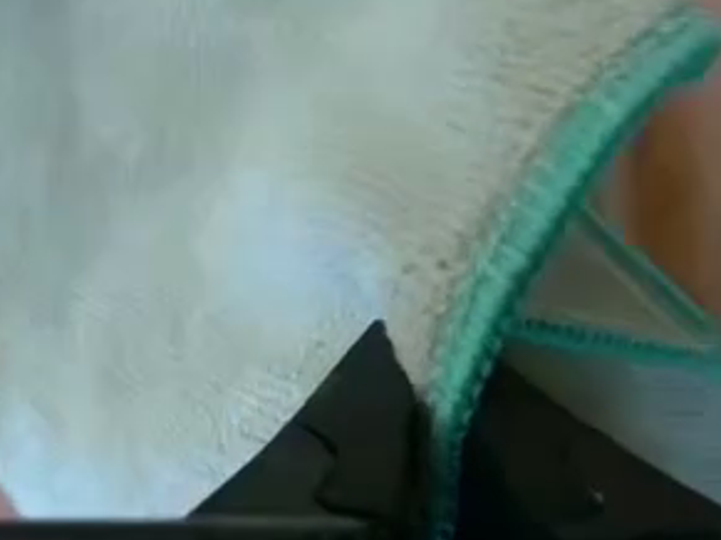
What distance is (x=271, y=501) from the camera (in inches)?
2.42

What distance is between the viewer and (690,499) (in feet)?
0.207

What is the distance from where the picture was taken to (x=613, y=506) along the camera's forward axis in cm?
6.1

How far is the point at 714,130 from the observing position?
7.10 inches

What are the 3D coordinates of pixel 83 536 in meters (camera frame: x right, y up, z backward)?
(-0.012, -0.011, -0.035)

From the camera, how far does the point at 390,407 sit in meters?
0.079

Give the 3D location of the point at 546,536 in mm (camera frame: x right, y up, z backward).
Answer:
(13, -19, -59)

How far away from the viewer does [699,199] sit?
183 millimetres

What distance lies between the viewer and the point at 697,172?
0.599 ft

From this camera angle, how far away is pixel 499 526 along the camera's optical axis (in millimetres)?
70

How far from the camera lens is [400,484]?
66 mm

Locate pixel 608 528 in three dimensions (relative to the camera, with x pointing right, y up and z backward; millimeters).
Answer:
(17, -18, -58)
